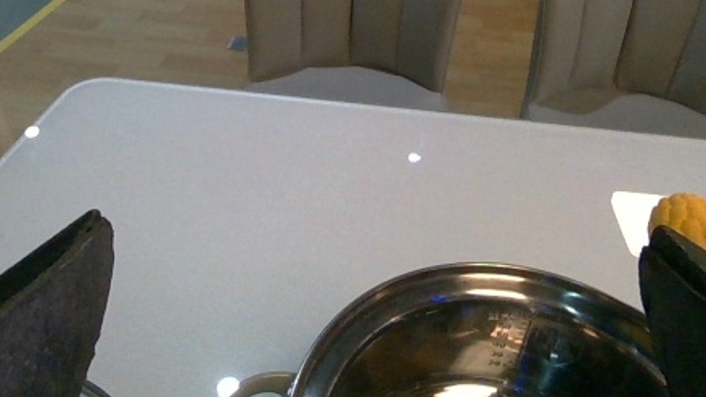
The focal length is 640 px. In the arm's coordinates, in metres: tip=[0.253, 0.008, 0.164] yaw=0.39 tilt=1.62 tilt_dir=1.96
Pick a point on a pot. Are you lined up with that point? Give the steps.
Pot: at (494, 384)
Spot straight below the gripper: below the picture
Error right in the picture: about 0.109 m
Error up in the picture: about 0.190 m
Picture right, in the arm's axes = (cos(yaw), sin(yaw)) = (cos(0.39), sin(0.39)) = (0.925, 0.380)
Picture up, in the arm's axes = (-sin(yaw), cos(yaw)) = (-0.380, 0.925)
Move = error right * picture right + error up * picture up = 0.109 * (0.925, 0.380) + 0.190 * (-0.380, 0.925) = (0.029, 0.217) m
New position = tip + move = (0.253, 0.008) + (0.029, 0.217) = (0.282, 0.225) m
Distance to move = sqrt(0.029^2 + 0.217^2) = 0.219 m
Lined up (within 0.02 m)? 0.219 >= 0.02, so no
